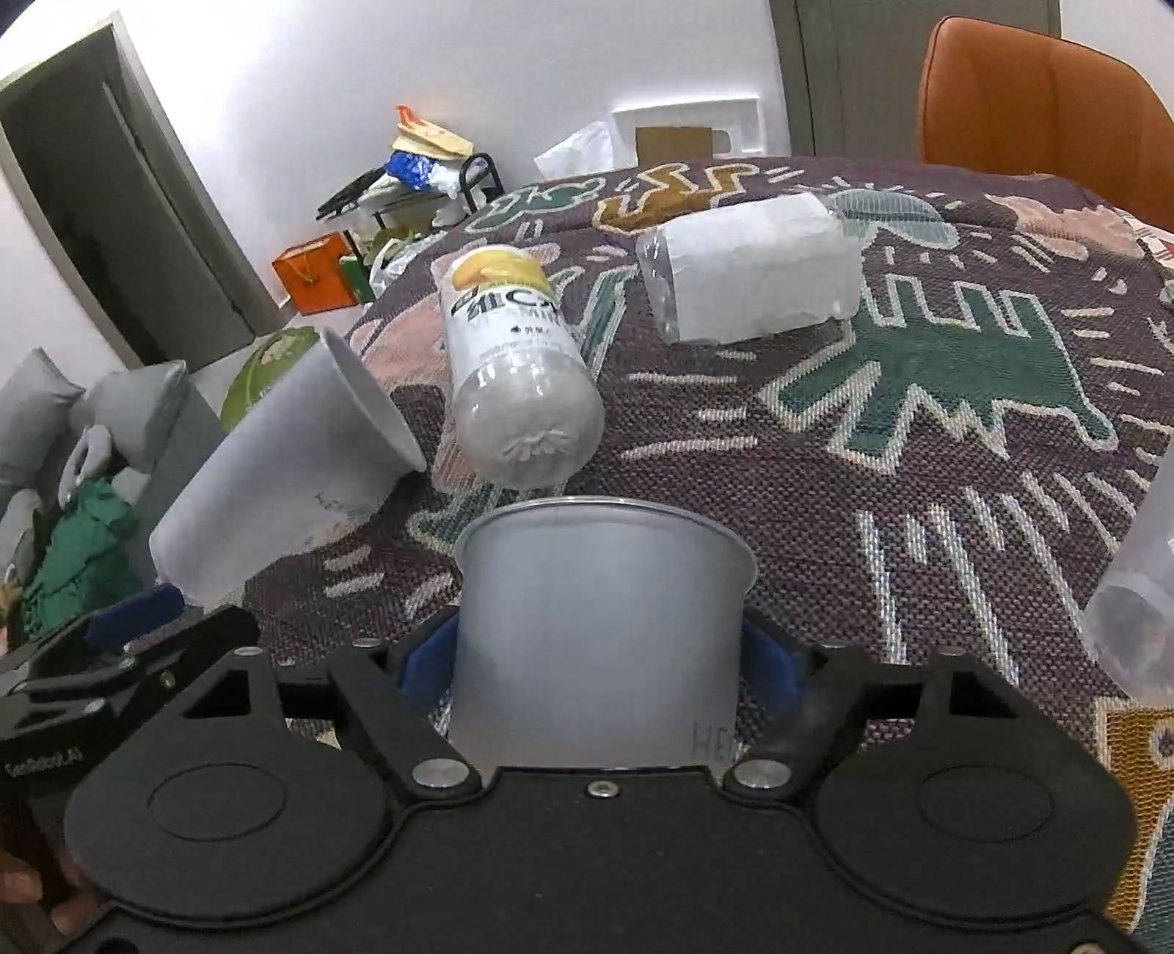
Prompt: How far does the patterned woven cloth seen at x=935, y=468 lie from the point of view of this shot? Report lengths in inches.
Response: The camera is 7 in from the patterned woven cloth seen at x=935, y=468.

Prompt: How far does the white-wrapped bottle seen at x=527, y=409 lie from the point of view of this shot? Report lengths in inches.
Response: The camera is 8 in from the white-wrapped bottle seen at x=527, y=409.

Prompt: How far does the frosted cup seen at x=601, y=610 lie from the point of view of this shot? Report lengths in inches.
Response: The camera is 4 in from the frosted cup seen at x=601, y=610.

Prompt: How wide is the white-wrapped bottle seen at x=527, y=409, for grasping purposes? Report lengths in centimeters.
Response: It's about 5 cm across.

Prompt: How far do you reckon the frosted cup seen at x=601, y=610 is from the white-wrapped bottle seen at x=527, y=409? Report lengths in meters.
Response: The distance is about 0.12 m.

